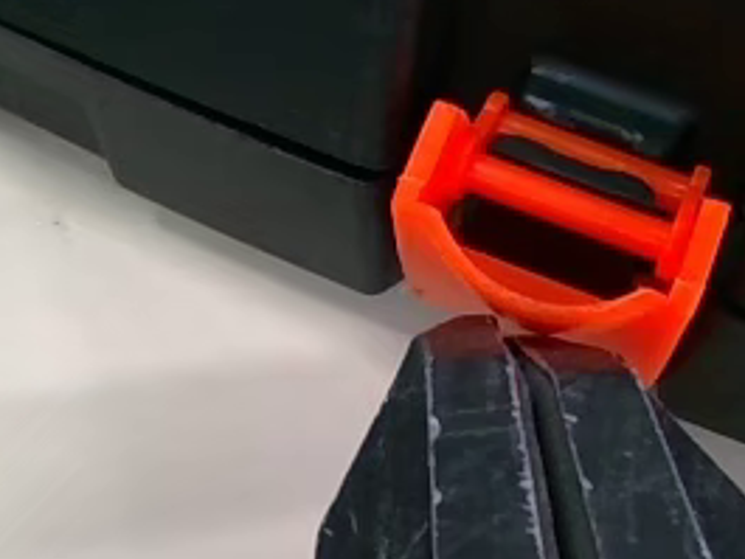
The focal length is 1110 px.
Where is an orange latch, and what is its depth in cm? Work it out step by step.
Pixel: (487, 158)
Endpoints: (405, 174), (705, 285)
Size in the image = √((705 - 405)² + (285 - 174)²) = 320 px
Actual size ≈ 2.8 cm
Depth = focal length × actual size / size in the image = 1110 × 2.8 / 320 = 9.7 cm
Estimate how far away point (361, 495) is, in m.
0.071
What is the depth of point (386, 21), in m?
0.101
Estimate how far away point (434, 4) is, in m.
0.102
